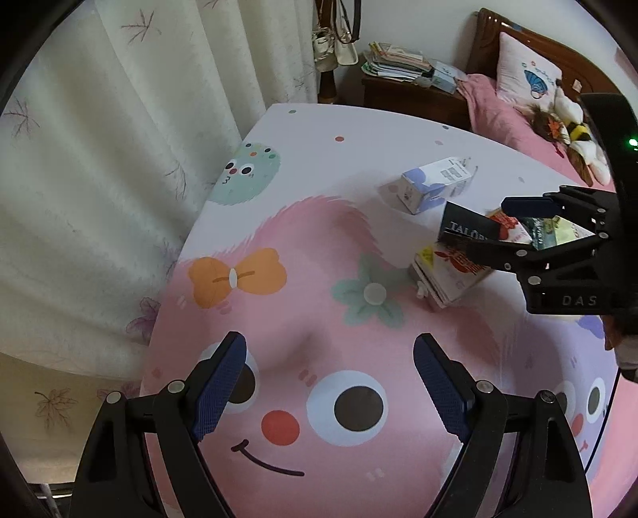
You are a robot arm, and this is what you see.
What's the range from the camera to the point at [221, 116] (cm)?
I'd say 30.7 centimeters.
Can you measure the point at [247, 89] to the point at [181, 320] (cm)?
They're about 41.9 centimeters apart.
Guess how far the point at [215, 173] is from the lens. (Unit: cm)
About 35.7 centimeters from the camera.
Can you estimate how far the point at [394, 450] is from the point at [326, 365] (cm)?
Just about 10.1 centimeters.
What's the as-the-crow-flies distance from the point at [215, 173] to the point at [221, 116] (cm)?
Roughly 9.8 centimeters in a straight line.
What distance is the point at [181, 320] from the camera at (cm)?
Depth: 21.9 centimeters.
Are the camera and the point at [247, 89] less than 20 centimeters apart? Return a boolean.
False
